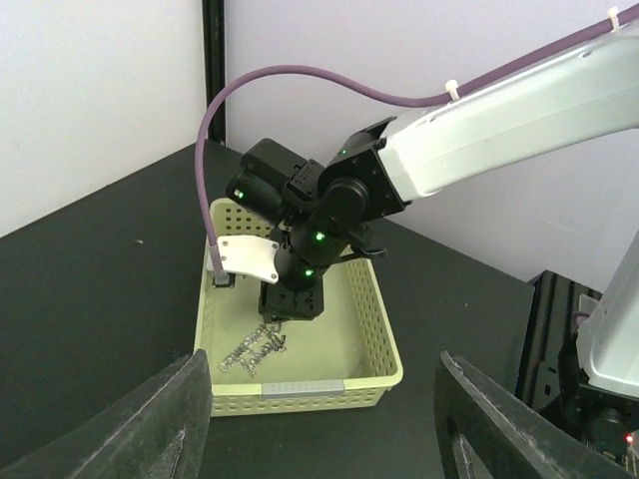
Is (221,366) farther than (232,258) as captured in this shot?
Yes

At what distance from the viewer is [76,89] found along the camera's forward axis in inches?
22.91

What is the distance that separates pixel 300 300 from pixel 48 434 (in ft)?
0.919

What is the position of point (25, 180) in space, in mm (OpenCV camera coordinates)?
(-438, -92, 575)

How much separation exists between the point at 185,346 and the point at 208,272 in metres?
0.099

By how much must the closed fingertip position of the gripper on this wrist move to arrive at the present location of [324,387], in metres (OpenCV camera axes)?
(0.004, 0.107, 0.280)

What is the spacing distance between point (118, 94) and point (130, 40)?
8.7 centimetres

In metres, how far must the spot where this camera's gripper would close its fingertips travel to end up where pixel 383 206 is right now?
0.231

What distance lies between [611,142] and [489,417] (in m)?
0.640

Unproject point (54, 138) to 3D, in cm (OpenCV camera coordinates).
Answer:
(-40.1, -15.7, 58.5)

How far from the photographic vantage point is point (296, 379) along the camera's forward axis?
1.522 feet

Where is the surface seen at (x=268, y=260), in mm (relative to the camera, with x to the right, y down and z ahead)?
(-56, 20, 425)

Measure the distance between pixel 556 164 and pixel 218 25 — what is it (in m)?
0.644

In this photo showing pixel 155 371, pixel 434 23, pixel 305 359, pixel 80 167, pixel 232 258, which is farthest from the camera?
pixel 80 167

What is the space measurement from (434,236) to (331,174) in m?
0.496

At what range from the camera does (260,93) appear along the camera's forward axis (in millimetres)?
799

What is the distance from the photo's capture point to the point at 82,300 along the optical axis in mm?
501

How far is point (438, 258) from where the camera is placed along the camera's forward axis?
67.4 centimetres

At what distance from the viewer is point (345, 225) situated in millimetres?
332

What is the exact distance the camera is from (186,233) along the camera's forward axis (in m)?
0.626

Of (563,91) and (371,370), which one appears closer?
(563,91)

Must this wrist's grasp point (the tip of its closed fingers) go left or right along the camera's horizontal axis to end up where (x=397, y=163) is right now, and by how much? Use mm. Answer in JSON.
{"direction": "right", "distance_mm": 56}

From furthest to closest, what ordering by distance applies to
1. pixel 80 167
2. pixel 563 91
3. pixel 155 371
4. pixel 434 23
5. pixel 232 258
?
pixel 80 167
pixel 434 23
pixel 155 371
pixel 232 258
pixel 563 91

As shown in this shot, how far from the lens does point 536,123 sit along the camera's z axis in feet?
0.790

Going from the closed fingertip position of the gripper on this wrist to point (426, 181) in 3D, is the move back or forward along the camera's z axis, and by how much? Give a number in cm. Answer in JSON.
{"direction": "forward", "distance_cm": 19.2}

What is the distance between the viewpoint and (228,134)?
899 millimetres

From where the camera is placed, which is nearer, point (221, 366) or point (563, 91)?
point (563, 91)
